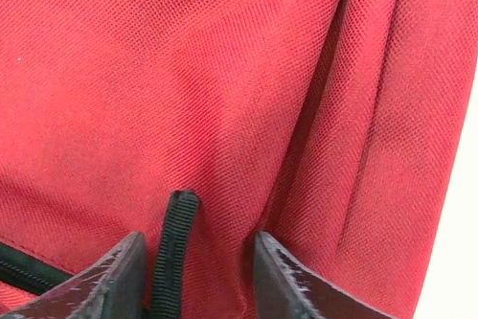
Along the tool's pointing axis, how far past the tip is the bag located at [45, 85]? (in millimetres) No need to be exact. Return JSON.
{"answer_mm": 41}

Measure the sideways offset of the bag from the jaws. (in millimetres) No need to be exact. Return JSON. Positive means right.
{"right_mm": -55}

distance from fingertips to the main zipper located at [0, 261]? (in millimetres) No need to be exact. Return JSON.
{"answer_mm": 70}

